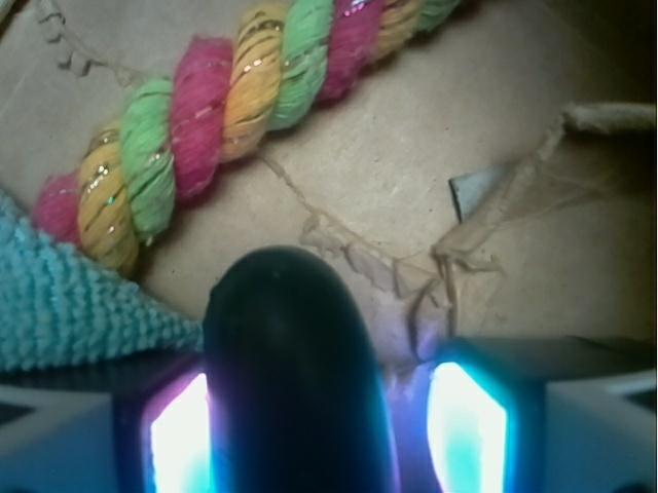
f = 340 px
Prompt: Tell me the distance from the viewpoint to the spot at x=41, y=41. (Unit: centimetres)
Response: That's 5.4cm.

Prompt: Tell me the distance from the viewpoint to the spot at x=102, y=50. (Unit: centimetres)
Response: That's 5.4cm.

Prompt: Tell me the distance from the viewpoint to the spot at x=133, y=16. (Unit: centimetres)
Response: That's 5.4cm.

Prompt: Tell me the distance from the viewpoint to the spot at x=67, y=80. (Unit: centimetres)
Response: That's 5.4cm.

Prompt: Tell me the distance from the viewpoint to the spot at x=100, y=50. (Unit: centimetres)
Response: That's 5.4cm.

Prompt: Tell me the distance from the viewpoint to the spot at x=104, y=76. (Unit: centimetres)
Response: That's 5.4cm.

